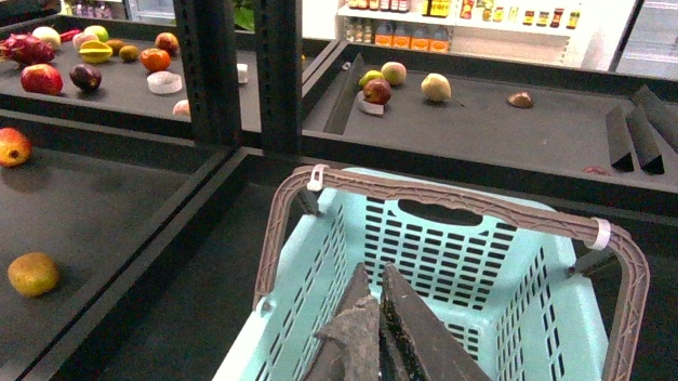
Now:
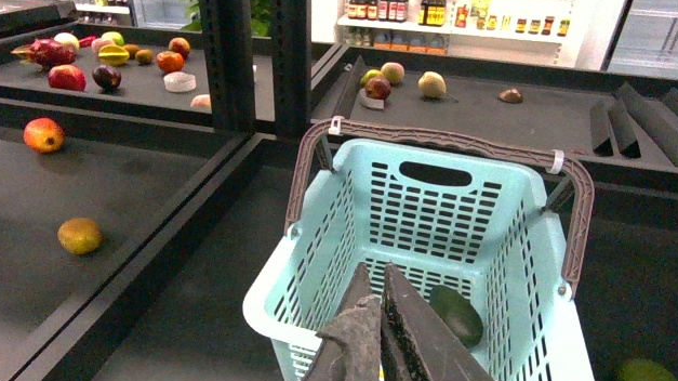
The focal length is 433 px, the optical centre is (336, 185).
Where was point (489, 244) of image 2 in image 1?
[500, 290]
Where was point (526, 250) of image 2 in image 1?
[548, 317]
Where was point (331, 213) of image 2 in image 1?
[316, 265]
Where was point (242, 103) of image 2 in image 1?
[225, 113]
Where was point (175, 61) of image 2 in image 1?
[161, 59]
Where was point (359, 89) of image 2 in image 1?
[357, 91]
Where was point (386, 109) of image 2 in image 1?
[386, 115]
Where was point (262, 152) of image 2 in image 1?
[246, 169]
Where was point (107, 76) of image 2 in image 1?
[86, 76]
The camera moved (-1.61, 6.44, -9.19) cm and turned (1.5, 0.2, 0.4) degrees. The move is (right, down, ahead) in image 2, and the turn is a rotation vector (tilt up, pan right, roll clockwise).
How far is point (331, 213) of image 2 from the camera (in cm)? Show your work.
Match in image 1: (316, 265)
Lens distortion: small
With the camera's turn undone = (316, 265) rotated by (-1.5, -0.2, -0.4) degrees = (315, 277)
Parallax in y = 277 - 213 = 64 px
Pixels from centre = 277 - 185 = 92 px
Depth = (focal length * move down - pixels from centre * move ahead) / parallax = (433 * 6.44 - 92 * (-9.19)) / 64 = (2788.52 - (-845.48)) / 64 = 3634 / 64 = 56.8 cm
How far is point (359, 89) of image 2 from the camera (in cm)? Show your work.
Match in image 1: (357, 91)
Lens distortion: small
With the camera's turn undone = (357, 91) rotated by (-1.5, -0.2, -0.4) degrees = (355, 103)
Parallax in y = 103 - 89 = 14 px
Pixels from centre = 103 - 185 = -82 px
Depth = (focal length * move down - pixels from centre * move ahead) / parallax = (433 * 6.44 - (-82) * (-9.19)) / 14 = (2788.52 - 753.58) / 14 = 2034.94 / 14 = 145.4 cm
